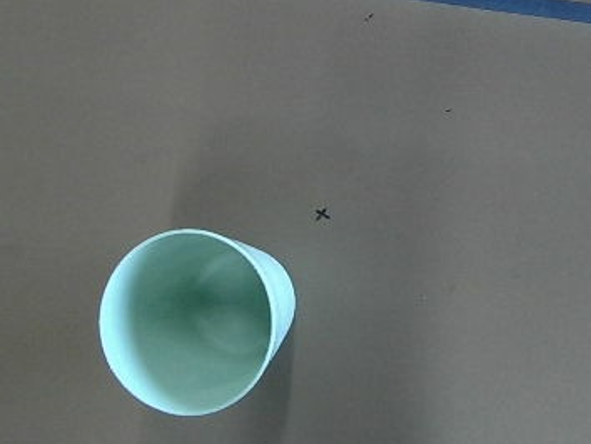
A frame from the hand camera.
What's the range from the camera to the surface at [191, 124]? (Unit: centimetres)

Approximately 42.1 cm

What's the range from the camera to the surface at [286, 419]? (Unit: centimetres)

Approximately 41.0 cm

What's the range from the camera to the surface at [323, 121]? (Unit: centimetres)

Approximately 40.6 cm

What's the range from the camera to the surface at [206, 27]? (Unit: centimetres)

Approximately 41.9 cm

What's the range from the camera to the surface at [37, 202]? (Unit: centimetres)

Approximately 43.9 cm

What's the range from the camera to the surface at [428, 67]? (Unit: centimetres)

Approximately 39.4 cm

